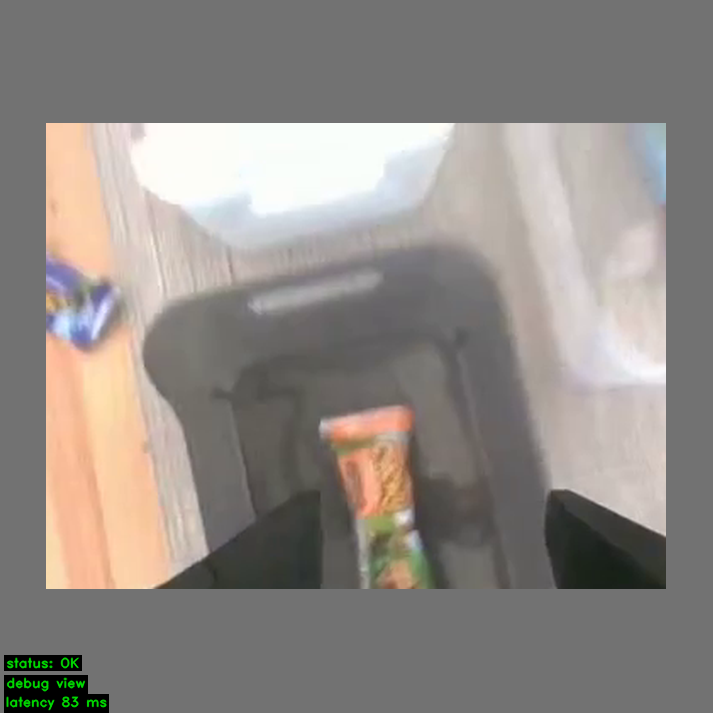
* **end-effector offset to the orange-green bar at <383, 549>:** Left by 0 inches, then down by 3 inches, then forward by 5 inches
